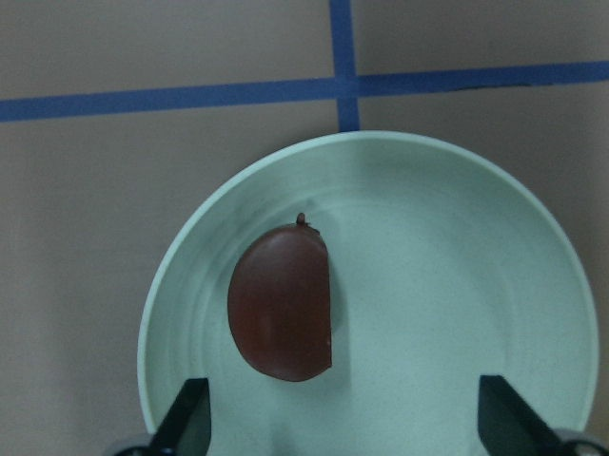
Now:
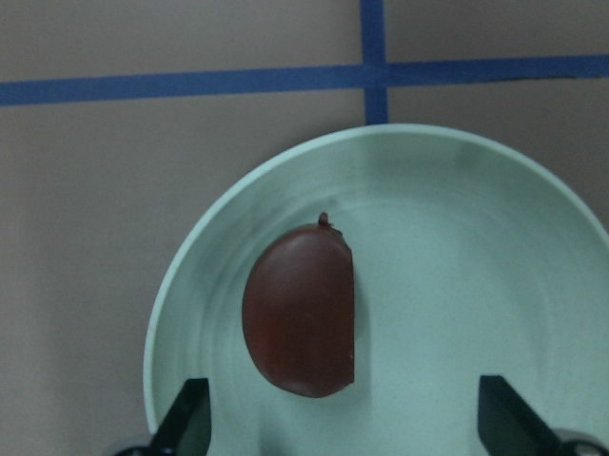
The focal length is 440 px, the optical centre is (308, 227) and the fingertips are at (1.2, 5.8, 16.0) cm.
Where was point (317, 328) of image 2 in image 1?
[296, 318]
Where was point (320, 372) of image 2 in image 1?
[300, 359]
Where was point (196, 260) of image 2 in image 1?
[184, 260]
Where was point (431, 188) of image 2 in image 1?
[401, 189]
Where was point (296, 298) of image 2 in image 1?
[276, 291]
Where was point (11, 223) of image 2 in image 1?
[11, 230]
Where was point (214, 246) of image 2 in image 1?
[201, 246]
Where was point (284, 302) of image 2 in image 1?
[265, 295]
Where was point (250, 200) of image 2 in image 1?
[233, 204]
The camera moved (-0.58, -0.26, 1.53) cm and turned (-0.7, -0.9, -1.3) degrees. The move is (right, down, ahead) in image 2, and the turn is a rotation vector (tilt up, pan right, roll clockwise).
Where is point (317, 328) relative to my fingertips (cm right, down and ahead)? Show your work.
Match in image 1: (296, 318)
Lens distortion: small
Without the rotation = (296, 318) rotated by (0.7, 0.9, 1.3) degrees = (301, 312)
Parallax in x = 301 - 317 = -16 px
Pixels from centre = 301 - 308 = -7 px
Depth = (focal length * move right - pixels from centre * move ahead) / parallax = (440 * (-0.58) - (-7) * 1.53) / (-16) = (-255.2 - (-10.71)) / (-16) = -244.49 / (-16) = 15.3 cm
Right of the camera = (x - centre x) * depth / focal length = (317 - 308) * 15.3 / 440 = 0.3 cm
Down from the camera = (y - centre y) * depth / focal length = (328 - 227) * 15.3 / 440 = 3.5 cm
Offset = (right, down, depth) - fingertips = (0.3, 3.5, 15.3) - (1.2, 5.8, 16.0) = (-0.9, -2.3, -0.7) cm
If I closed now, would that point be between the fingertips? no
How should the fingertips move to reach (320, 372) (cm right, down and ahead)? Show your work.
Match in image 1: (300, 359)
Lens distortion: small
Without the rotation = (300, 359) rotated by (0.7, 0.9, 1.3) degrees = (304, 353)
Parallax in y = 353 - 372 = -19 px
Pixels from centre = 353 - 227 = 126 px
Depth = (focal length * move down - pixels from centre * move ahead) / parallax = (440 * (-0.26) - 126 * 1.53) / (-19) = (-114.4 - 192.78) / (-19) = -307.18 / (-19) = 16.2 cm
Right of the camera = (x - centre x) * depth / focal length = (320 - 308) * 16.2 / 440 = 0.4 cm
Down from the camera = (y - centre y) * depth / focal length = (372 - 227) * 16.2 / 440 = 5.3 cm
Offset = (right, down, depth) - fingertips = (0.4, 5.3, 16.2) - (1.2, 5.8, 16.0) = (-0.8, -0.5, 0.2) cm
If I closed now, would that point be between the fingertips? yes
